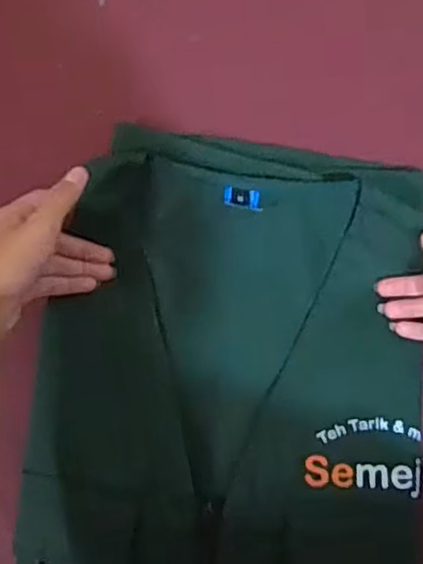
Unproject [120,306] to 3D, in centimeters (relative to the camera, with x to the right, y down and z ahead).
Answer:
(-6.4, 1.8, 47.8)

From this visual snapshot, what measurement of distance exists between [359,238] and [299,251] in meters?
0.045

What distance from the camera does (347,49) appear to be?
1.778ft

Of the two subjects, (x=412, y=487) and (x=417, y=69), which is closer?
(x=412, y=487)

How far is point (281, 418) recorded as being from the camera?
0.468 m

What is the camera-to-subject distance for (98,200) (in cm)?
48.5

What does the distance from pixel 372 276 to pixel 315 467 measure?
0.484 feet

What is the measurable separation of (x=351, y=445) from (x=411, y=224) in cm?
16.6

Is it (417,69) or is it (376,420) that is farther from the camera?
(417,69)

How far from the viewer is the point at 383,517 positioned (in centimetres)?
44.4

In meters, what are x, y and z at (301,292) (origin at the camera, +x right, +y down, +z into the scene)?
(0.066, 0.008, 0.490)

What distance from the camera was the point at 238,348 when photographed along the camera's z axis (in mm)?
479

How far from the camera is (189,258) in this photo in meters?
0.481

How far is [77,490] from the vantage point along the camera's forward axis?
448mm

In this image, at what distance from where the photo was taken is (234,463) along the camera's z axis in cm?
45.4

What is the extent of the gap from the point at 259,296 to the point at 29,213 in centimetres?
16.7

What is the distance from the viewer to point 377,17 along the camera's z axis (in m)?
0.529

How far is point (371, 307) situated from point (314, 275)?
49mm

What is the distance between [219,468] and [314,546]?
86 mm

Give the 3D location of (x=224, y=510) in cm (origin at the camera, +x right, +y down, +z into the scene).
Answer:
(0.9, 15.7, 44.2)

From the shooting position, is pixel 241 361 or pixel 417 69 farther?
pixel 417 69
